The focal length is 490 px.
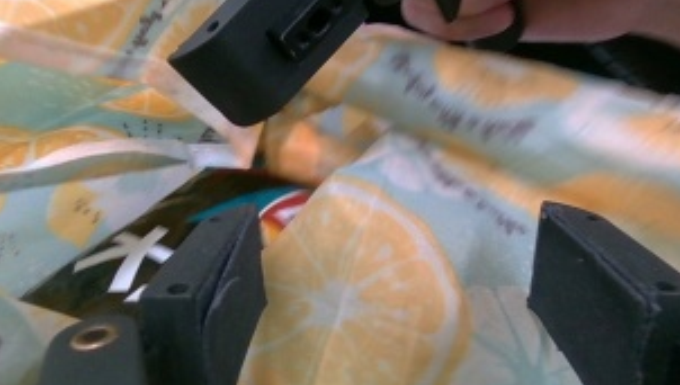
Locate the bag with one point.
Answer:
(370, 309)

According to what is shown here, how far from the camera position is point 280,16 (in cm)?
10.5

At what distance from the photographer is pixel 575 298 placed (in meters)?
0.09

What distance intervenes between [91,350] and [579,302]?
0.254 ft

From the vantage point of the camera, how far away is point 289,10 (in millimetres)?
107

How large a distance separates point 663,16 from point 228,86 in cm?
18.5

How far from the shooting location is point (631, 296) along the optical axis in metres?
0.07

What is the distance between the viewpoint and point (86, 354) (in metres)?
0.06

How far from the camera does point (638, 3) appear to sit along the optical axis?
0.19m

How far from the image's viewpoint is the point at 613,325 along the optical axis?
75 mm

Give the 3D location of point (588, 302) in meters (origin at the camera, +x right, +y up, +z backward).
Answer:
(0.043, -0.019, -0.082)

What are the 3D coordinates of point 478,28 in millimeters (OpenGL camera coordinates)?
(55, 65, -195)

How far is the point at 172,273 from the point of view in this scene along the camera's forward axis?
0.249 ft
